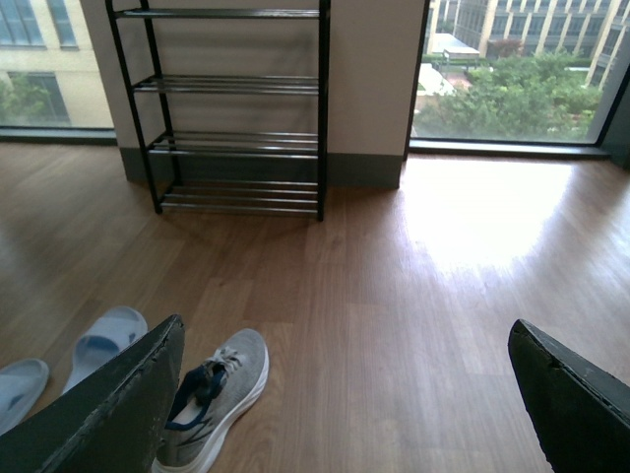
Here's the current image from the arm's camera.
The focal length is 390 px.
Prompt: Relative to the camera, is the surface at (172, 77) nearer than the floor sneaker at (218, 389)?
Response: No.

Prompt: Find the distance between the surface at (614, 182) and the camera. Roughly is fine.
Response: 1367 mm from the camera.

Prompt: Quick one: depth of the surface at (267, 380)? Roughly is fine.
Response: It's 671 mm away.

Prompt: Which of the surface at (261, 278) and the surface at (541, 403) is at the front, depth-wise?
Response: Closer: the surface at (541, 403)

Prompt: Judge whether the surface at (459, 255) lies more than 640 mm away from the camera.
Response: Yes.

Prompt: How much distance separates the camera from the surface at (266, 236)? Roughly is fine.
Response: Depth: 1051 mm.

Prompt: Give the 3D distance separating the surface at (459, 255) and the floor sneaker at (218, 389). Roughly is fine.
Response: About 677 mm.

